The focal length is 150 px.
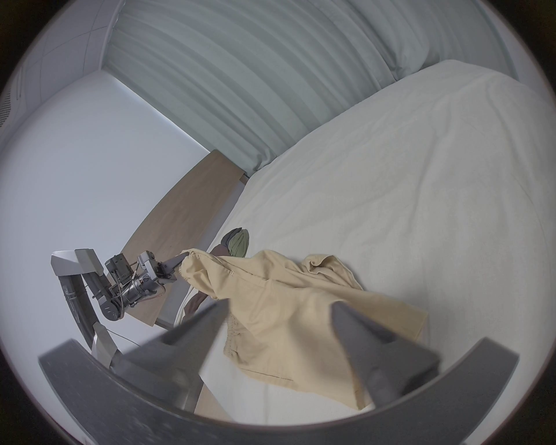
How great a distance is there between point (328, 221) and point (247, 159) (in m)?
1.217

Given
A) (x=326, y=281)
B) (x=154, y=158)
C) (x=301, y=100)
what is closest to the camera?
(x=326, y=281)

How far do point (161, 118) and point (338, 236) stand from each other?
183.2cm

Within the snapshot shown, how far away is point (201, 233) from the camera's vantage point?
1038mm

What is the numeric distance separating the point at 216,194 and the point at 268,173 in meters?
0.490

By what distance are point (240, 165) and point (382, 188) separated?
134.0 centimetres

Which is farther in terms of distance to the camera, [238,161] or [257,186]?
[238,161]

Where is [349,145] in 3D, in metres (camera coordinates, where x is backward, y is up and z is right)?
(-0.489, 0.286, 0.266)

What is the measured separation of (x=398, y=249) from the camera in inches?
7.47

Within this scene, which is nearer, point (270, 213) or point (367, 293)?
point (367, 293)

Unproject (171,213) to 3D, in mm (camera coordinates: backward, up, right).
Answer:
(-927, 68, -752)

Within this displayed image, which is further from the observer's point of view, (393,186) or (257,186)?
(257,186)

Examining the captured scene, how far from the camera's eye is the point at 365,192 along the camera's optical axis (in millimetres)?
307

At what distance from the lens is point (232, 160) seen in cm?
136.1

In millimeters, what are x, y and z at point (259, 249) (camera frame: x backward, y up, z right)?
(-502, -89, -60)

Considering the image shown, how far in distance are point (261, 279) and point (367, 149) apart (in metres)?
0.470

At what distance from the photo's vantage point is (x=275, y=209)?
0.607 metres

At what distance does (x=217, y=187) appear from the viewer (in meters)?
1.249

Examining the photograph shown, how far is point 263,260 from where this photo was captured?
0.932 feet

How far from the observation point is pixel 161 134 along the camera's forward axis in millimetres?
1057

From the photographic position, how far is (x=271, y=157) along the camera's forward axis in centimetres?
130.6

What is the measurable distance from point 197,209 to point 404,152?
1216 millimetres

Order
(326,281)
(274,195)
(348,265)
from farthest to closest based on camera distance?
(274,195) > (348,265) > (326,281)
